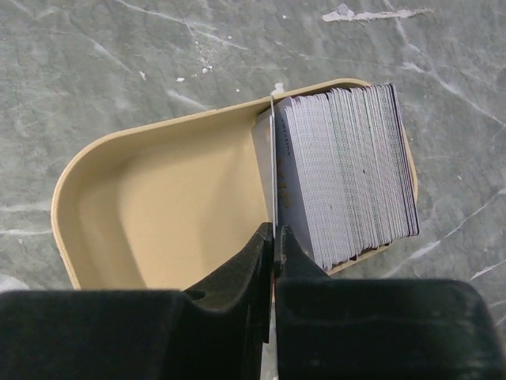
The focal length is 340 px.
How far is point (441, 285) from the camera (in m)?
0.034
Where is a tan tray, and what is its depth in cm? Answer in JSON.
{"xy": [159, 211], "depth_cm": 19.4}
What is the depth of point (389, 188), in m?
0.186
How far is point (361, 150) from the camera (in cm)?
18.0
